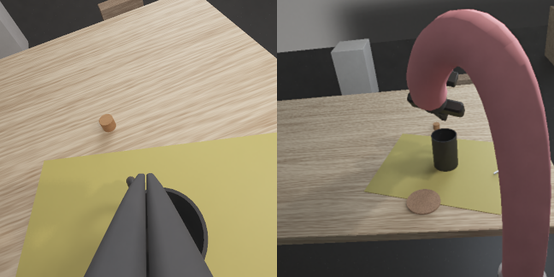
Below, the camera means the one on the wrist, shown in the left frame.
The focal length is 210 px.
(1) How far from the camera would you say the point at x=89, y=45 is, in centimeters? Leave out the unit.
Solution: 52.0
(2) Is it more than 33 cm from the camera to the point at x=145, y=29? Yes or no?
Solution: Yes
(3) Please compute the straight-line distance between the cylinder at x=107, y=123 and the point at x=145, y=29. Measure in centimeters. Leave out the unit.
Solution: 29.7
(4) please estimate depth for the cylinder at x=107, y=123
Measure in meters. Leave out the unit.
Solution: 0.348
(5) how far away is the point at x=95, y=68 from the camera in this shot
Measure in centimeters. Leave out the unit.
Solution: 46.6
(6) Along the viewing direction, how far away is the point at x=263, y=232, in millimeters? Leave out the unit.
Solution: 238
